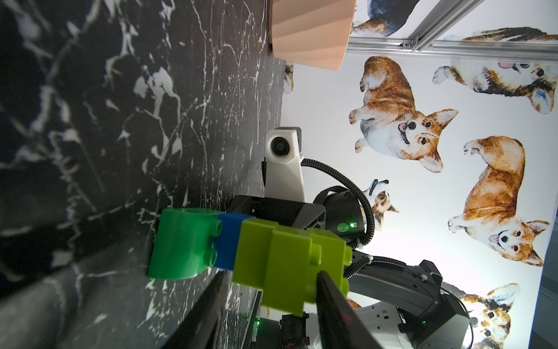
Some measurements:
How much do the fingers need to go left or right to get in line with the blue brick at (230, 241)? No need to be exact. Tell me briefly.
About 25 millimeters to the left.

What distance is the blue brick at (230, 241) from the camera at? No need to be exact. Tell me briefly.
Maybe 114 millimeters.

